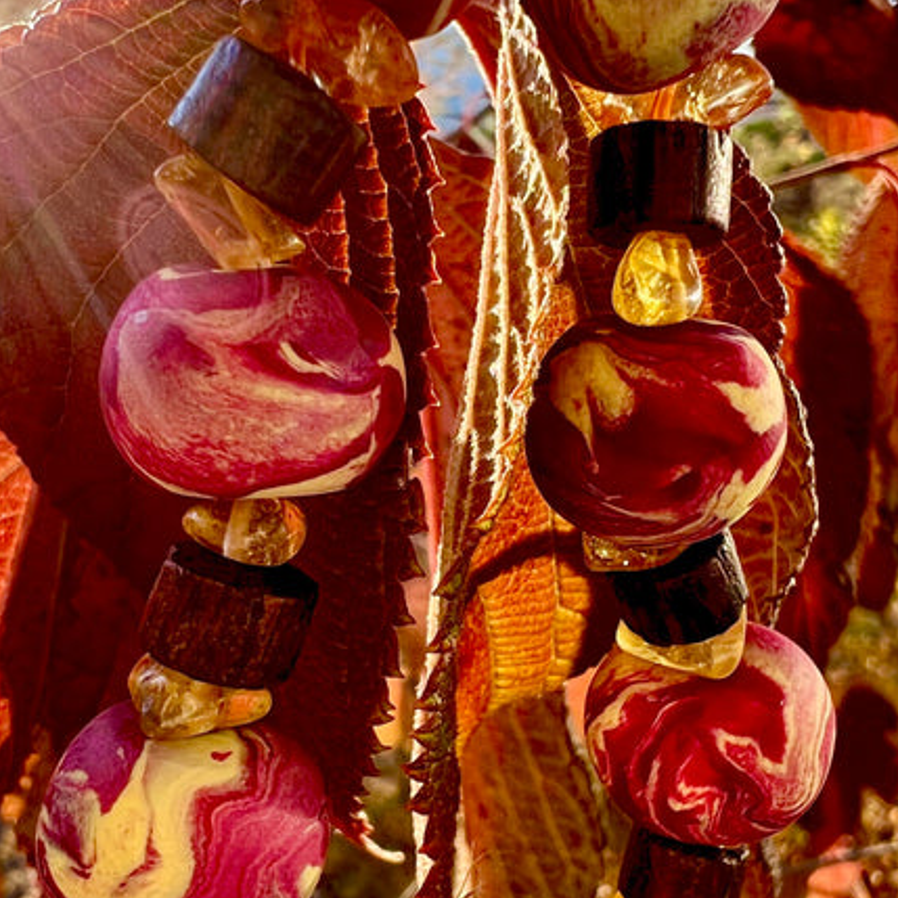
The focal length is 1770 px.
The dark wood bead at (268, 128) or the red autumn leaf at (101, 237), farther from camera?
The red autumn leaf
